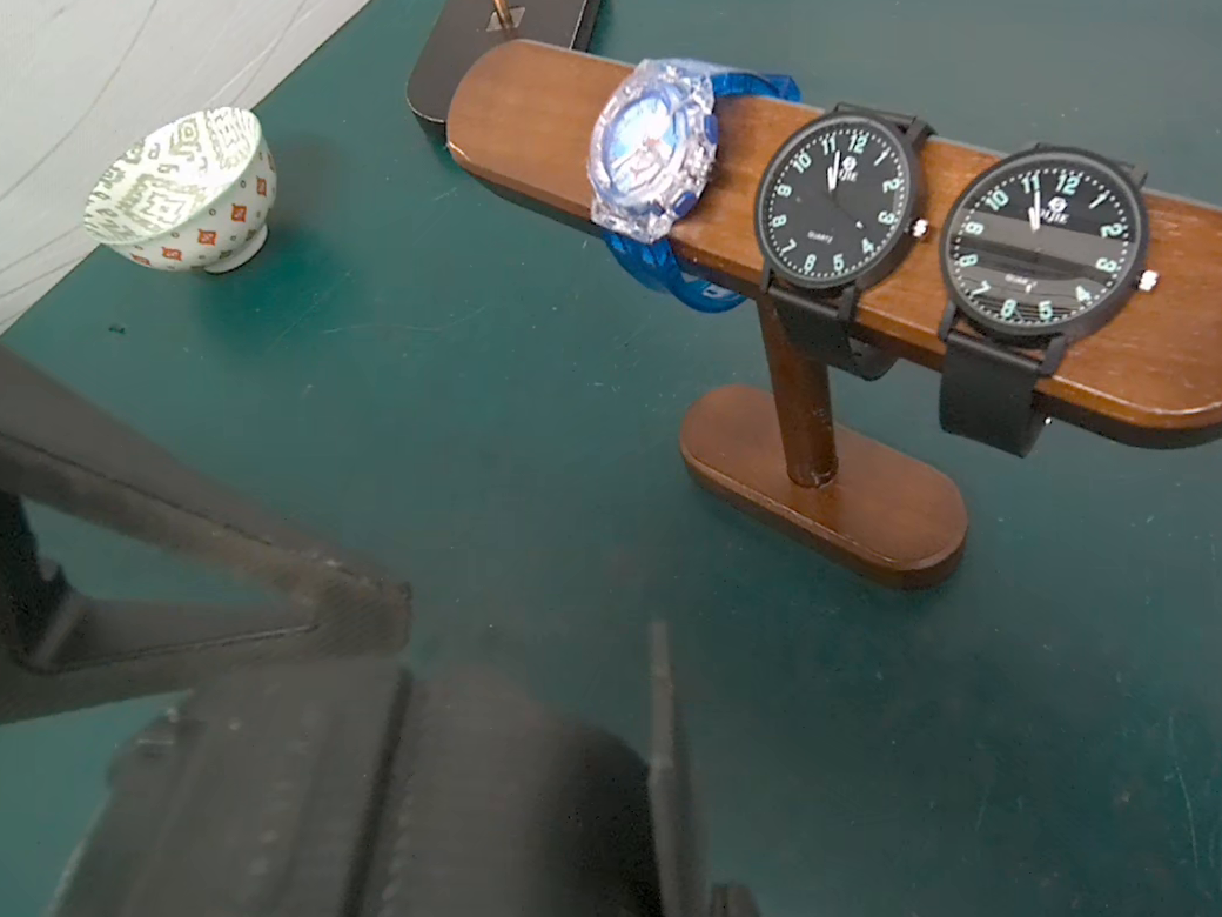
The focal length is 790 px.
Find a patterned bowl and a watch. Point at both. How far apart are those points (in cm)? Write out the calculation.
Patterned bowl: pixel (203, 229), depth ≈ 46.7 cm
Watch: pixel (838, 195), depth ≈ 18.6 cm
Difference in the image plane ≈ 32.2 cm
Depth difference = 46.7 - 18.6 = 28.1 cm
Straight-line distance = sqrt(difference in the image plane^2 + depth difference^2) = sqrt(32.2^2 + 28.1^2) = 42.7 cm
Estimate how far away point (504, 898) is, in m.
0.072
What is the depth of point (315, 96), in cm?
62.6
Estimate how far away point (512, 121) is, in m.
0.253
